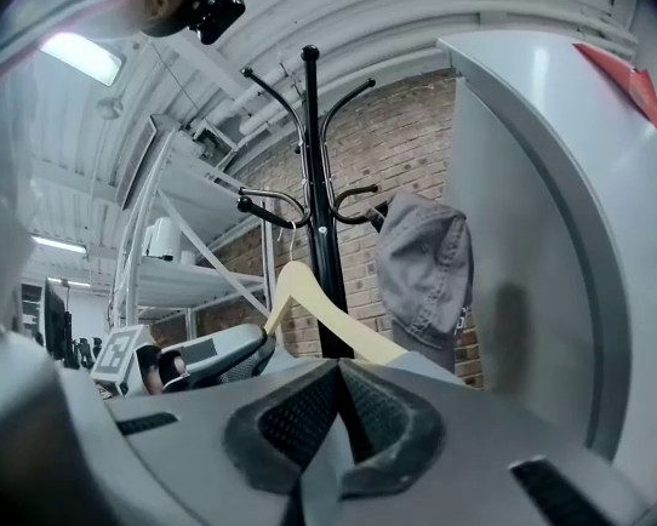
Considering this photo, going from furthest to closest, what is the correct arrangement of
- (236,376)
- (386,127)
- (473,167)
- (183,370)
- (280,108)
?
(280,108) → (386,127) → (473,167) → (236,376) → (183,370)

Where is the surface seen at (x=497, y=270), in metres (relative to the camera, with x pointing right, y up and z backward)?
(0.325, -0.011, -0.275)

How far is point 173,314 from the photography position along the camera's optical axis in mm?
1448

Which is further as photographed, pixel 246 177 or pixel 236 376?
pixel 246 177

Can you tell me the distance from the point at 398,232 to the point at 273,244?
0.948 meters

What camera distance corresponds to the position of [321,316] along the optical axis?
0.582ft

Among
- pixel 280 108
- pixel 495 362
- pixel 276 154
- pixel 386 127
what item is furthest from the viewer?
pixel 276 154

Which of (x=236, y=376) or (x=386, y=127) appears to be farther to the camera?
(x=386, y=127)

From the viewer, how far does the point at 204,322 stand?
4.215ft

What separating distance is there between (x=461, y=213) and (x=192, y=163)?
0.951 meters

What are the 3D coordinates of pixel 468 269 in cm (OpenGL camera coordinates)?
(15.6, -0.6, -17.4)

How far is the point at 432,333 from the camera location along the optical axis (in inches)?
6.55

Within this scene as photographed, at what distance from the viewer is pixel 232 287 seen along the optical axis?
93.5cm

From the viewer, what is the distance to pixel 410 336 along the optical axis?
6.87 inches

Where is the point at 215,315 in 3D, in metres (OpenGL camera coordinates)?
(-0.849, -0.384, -1.226)

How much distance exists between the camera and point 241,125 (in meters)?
1.060

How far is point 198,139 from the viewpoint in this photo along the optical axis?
3.630 ft

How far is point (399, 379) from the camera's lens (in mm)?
74

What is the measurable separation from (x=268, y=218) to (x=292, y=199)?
0.112m

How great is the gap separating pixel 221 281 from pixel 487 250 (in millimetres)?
954

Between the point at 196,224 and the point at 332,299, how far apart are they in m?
1.152

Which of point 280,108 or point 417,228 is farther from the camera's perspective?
point 280,108

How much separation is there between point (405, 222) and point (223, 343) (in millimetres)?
220
